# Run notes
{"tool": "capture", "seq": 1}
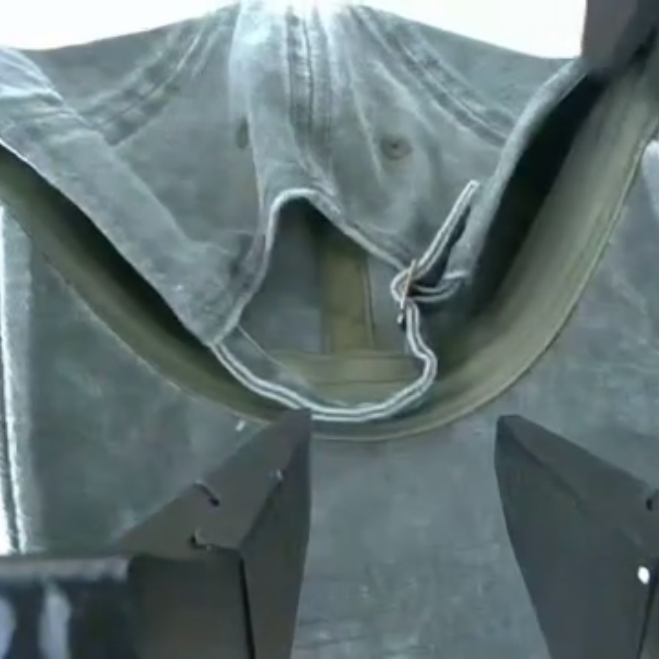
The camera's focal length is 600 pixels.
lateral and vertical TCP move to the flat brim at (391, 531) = Left by 0 centimetres / down by 3 centimetres
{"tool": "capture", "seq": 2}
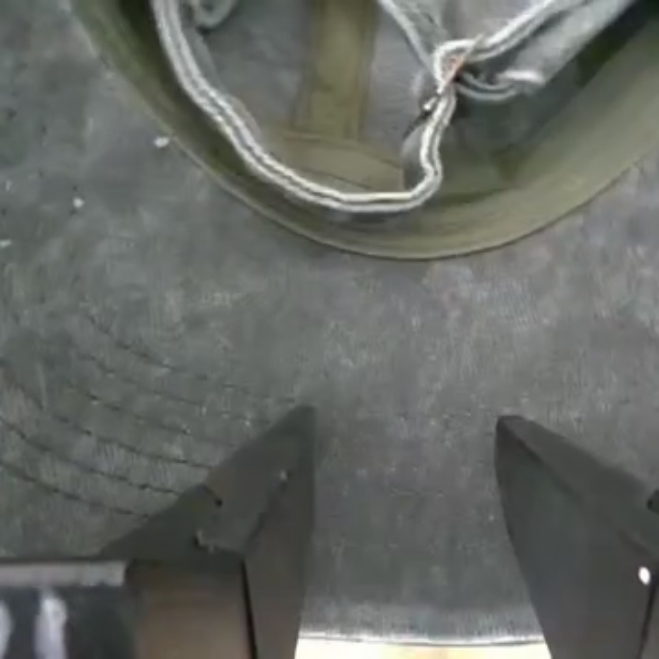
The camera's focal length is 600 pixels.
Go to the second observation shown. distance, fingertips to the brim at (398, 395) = 1 centimetre
